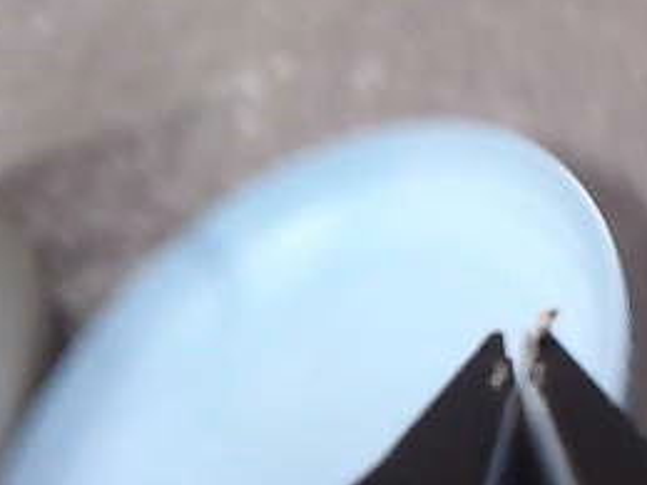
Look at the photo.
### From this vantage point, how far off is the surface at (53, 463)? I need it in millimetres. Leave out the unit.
366

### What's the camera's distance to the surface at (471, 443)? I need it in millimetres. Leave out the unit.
101

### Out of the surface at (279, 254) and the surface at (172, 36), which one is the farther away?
surface at (172, 36)

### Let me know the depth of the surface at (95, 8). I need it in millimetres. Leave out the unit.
655

